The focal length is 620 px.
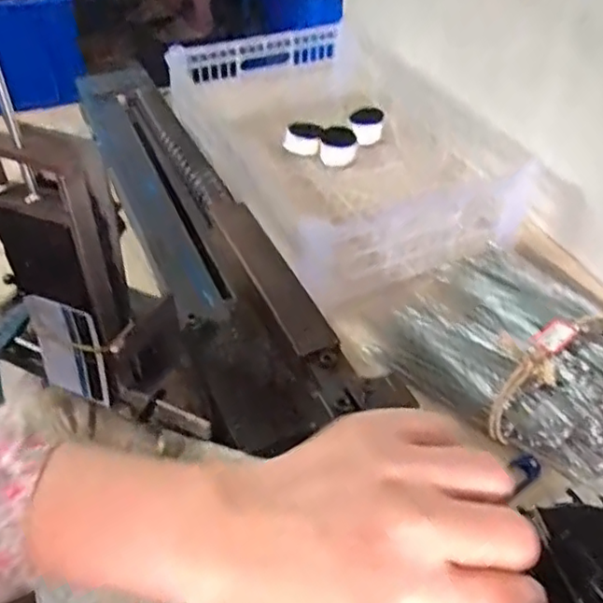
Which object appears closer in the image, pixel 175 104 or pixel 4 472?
pixel 4 472

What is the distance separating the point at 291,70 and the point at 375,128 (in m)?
0.137

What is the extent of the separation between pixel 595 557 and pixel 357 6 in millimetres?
715

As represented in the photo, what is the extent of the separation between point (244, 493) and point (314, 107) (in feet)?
2.278

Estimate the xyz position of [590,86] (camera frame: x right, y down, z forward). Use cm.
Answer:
(27.4, -20.4, 58.7)

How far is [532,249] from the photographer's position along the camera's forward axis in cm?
69.9

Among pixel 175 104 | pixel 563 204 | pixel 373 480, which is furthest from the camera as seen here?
pixel 175 104

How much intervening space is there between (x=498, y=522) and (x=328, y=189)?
1.894ft

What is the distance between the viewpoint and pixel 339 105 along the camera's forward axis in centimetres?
85.5

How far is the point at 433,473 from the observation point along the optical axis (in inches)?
8.68

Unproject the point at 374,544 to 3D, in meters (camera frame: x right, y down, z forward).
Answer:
(0.025, 0.082, 0.210)

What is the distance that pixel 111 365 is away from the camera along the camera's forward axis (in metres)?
0.435

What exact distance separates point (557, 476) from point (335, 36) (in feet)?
2.045

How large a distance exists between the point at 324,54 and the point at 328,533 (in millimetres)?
748

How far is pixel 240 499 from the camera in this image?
243 mm

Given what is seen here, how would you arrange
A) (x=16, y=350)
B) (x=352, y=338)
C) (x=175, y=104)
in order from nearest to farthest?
1. (x=16, y=350)
2. (x=352, y=338)
3. (x=175, y=104)

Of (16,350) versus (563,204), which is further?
(563,204)

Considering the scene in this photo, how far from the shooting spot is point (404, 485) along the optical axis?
21.6 centimetres

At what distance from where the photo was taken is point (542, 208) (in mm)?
683

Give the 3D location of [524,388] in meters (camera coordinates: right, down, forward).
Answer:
(0.190, 0.074, 0.528)

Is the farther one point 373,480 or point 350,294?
point 350,294

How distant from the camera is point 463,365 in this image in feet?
1.862

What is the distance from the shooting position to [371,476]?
22.0 centimetres
